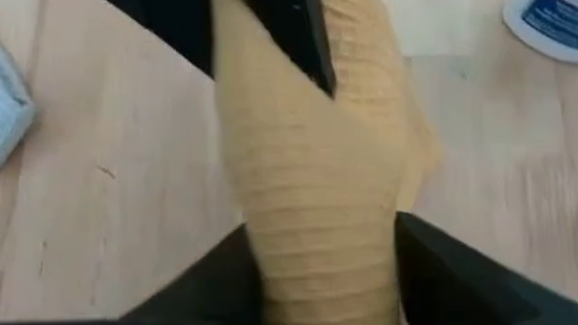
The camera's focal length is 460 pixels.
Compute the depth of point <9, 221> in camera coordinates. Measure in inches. 10.7 inches.
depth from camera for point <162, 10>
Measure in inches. 3.5 inches.
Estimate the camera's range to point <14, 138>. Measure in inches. 10.6 inches.
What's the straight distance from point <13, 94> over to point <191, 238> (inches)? 5.4 inches.
